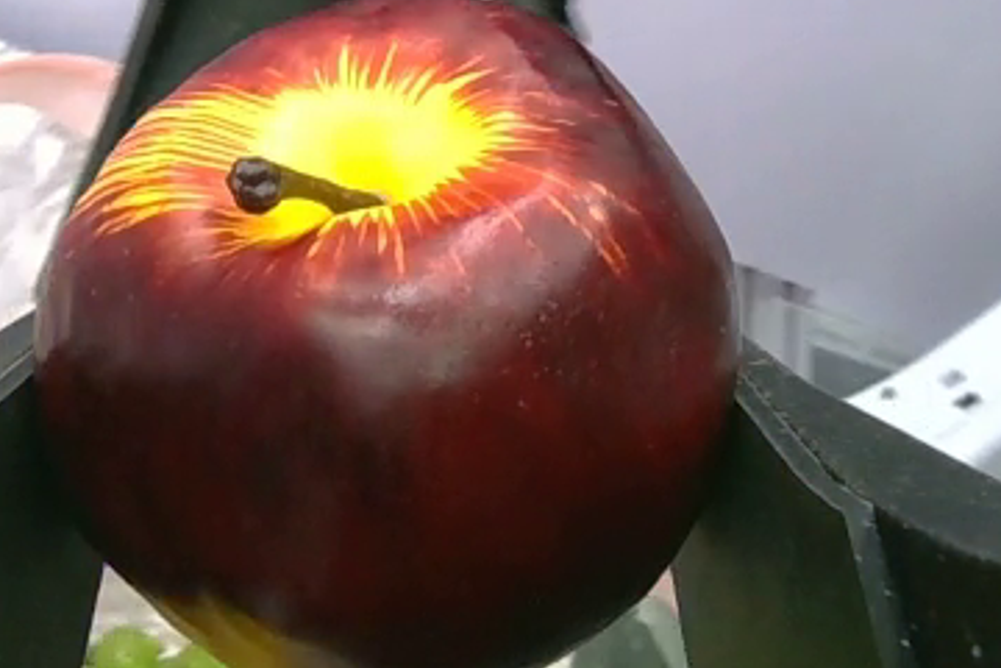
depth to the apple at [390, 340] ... 8.8 cm
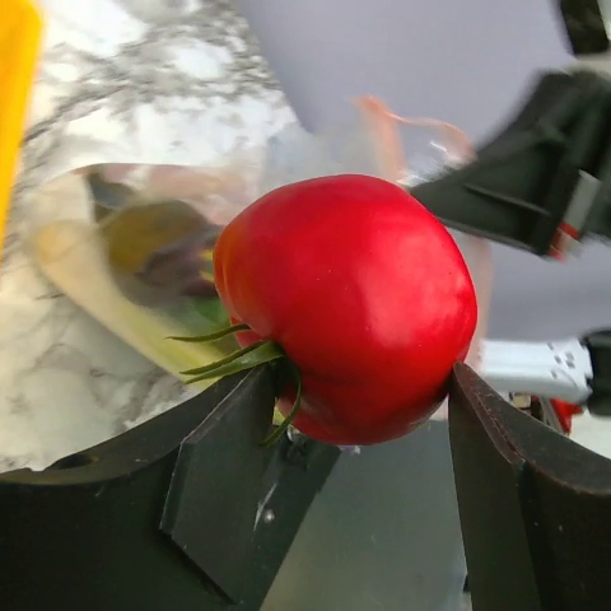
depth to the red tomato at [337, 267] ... 11.9 cm
